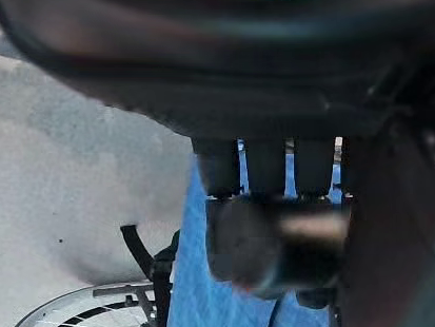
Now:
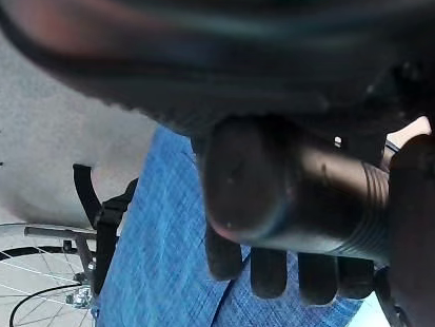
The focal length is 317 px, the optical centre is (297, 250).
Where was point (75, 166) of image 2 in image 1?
[122, 228]
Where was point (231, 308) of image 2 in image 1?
out of view
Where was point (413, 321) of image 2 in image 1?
on the gripper
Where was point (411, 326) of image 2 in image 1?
on the gripper
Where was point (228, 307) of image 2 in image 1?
out of view
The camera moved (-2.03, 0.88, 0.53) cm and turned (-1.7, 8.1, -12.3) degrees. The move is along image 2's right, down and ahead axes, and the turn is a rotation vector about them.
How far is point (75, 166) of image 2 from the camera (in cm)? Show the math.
Match in image 1: (122, 228)
Lens distortion: small
Without the rotation = (122, 228) rotated by (1.7, -8.1, 12.3) degrees = (69, 170)
Disparity in x = 69 - 75 = -6 px, too small to triangulate
Depth: about 77.4 cm
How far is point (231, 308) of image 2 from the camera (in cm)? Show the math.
Match in image 1: out of view, so can't triangulate
Depth: about 28.6 cm
